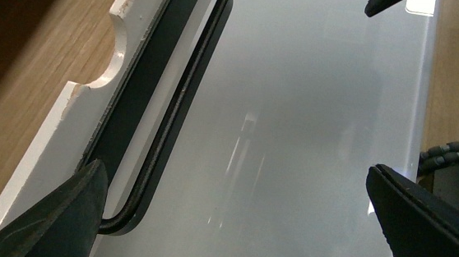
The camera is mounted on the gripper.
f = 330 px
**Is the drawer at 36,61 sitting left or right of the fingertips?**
left

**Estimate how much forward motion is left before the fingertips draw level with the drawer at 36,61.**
0.163m

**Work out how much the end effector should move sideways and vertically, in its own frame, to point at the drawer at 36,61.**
0.142m to the left, 0.030m down

